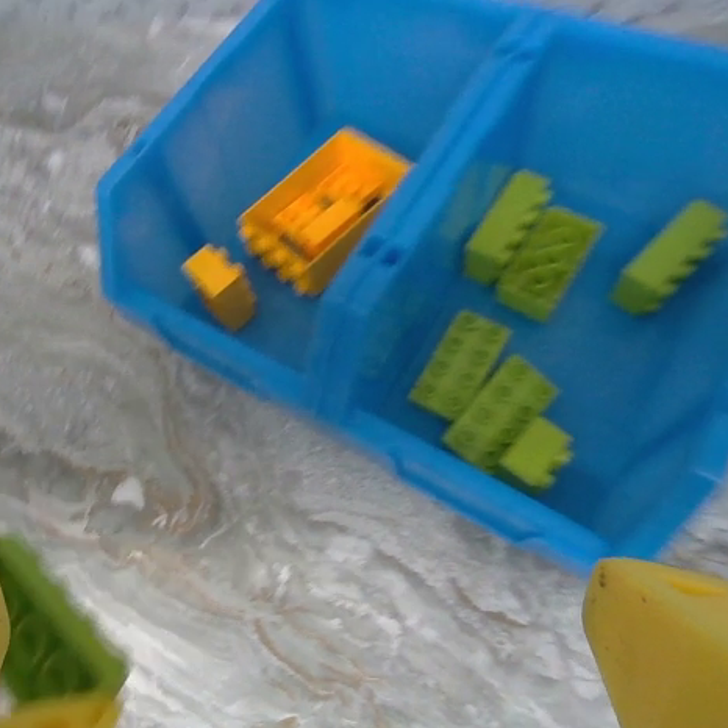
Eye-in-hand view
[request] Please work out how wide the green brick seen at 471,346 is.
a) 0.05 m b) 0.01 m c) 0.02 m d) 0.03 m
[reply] d)
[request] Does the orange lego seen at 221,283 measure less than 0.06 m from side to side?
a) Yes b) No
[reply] a)
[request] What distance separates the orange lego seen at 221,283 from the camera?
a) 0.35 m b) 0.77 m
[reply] a)
